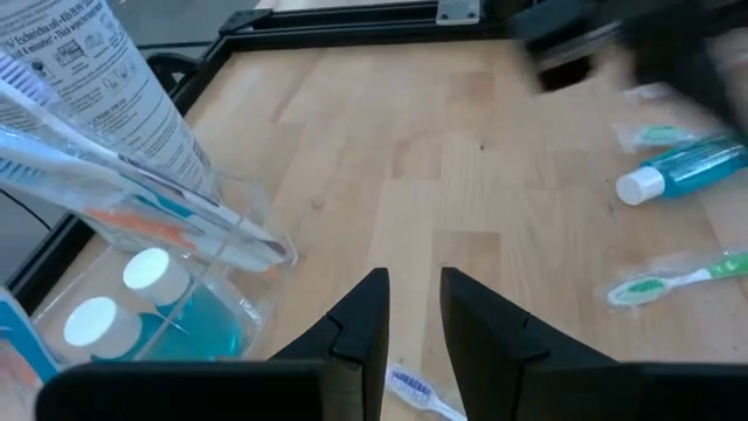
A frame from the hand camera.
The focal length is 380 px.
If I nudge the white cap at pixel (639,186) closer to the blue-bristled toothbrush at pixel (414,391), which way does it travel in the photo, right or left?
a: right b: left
b
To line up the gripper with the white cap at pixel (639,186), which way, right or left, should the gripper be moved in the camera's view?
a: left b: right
b
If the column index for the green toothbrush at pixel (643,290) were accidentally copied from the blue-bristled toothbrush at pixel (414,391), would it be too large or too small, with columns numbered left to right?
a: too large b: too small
b
